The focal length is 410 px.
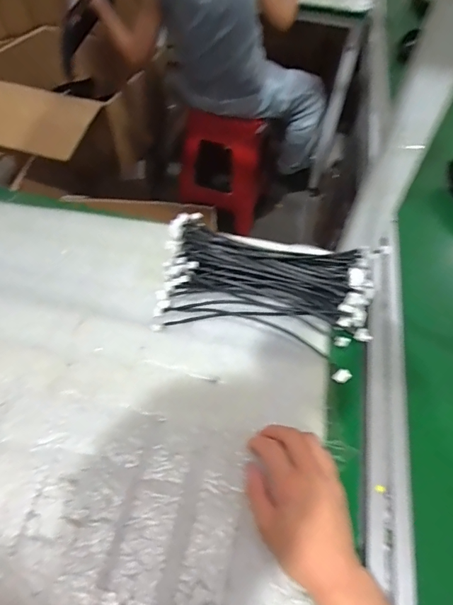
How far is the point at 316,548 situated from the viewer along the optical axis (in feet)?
1.08

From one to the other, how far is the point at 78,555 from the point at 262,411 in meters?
0.21

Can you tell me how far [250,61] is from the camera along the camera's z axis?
4.524 ft

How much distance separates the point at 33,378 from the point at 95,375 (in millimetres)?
65

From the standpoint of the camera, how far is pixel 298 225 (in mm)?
2079

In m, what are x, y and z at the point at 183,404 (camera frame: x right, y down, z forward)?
(-0.046, 0.110, 0.444)

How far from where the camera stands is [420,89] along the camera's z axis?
1.336 ft

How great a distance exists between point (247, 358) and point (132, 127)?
4.354ft

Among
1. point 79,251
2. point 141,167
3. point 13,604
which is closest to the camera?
point 13,604

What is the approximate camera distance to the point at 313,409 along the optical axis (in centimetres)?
45.7

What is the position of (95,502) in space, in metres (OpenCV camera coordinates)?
(-0.119, 0.182, 0.377)

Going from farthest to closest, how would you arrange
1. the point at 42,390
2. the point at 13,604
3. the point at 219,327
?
the point at 219,327 > the point at 42,390 > the point at 13,604

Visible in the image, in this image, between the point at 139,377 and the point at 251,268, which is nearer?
the point at 139,377

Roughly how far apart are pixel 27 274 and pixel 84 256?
77mm

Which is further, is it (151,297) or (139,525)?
(151,297)

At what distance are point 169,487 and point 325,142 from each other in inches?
73.74

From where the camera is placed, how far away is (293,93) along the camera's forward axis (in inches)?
63.49

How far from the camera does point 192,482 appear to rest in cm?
39.7

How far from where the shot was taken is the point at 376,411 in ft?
1.53

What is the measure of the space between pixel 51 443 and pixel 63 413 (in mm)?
31

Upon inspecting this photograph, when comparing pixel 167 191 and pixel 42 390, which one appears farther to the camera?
pixel 167 191

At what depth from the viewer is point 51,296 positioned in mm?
534

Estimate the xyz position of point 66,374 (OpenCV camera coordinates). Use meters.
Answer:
(-0.177, 0.080, 0.459)
